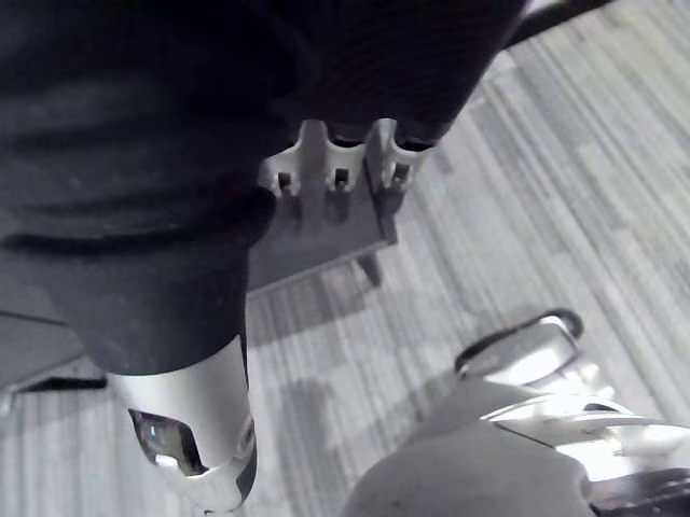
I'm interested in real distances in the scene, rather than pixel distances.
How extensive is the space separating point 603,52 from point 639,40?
0.07m

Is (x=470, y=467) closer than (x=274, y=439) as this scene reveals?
Yes

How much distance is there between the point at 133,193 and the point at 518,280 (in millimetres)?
592

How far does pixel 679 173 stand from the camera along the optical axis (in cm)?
51.7

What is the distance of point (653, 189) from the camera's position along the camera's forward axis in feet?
1.72

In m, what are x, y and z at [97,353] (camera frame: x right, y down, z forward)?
(-0.051, 0.018, 0.069)

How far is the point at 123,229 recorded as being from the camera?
53mm

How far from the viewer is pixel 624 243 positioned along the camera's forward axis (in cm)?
51.4

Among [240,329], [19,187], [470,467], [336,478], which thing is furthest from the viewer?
[336,478]

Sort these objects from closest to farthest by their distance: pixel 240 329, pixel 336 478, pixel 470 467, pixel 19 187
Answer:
pixel 19 187 → pixel 240 329 → pixel 470 467 → pixel 336 478

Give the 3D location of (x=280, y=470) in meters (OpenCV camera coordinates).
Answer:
(-0.097, 0.347, 0.558)

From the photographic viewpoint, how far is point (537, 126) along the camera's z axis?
0.60 m

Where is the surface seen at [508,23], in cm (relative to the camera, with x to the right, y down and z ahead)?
(3.5, -5.1, 6.7)

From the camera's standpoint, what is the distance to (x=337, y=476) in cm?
52.8

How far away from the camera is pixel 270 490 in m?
0.55

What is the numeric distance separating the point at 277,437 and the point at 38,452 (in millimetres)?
574

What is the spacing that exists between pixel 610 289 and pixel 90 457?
100.8 centimetres

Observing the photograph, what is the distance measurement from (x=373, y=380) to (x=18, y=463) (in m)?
0.83

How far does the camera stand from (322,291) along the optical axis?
0.63m

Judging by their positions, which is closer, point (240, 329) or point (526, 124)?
point (240, 329)

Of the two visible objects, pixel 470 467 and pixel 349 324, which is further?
pixel 349 324

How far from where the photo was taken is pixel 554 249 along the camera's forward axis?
1.764ft

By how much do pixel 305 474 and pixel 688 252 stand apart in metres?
0.70
